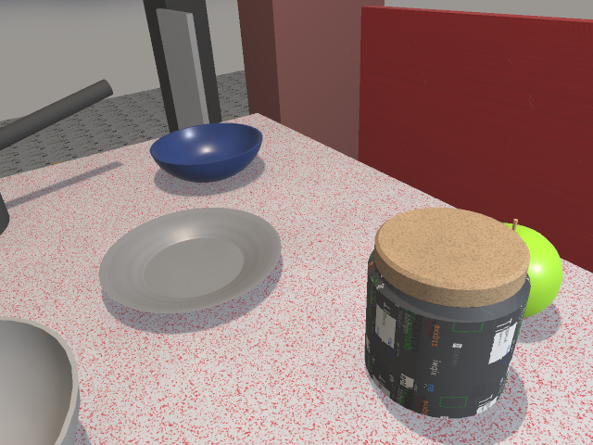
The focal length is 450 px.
<question>please estimate depth for the bowl at <207, 149>
Answer in inches.</question>
<answer>Approximately 25.4 inches.</answer>
<question>Depth to the jar at <444, 310>, please. Answer in inches.</question>
<answer>It's 9.3 inches away.</answer>
<question>Of the spot at pixel <520, 339> and the plate at <190, 260>, which lies nearer to the camera?</question>
<answer>That would be the spot at pixel <520, 339>.</answer>
<question>Give the depth of the spot at pixel <191, 56> relative to the camera. Answer in inches.</question>
<answer>Roughly 92.4 inches.</answer>
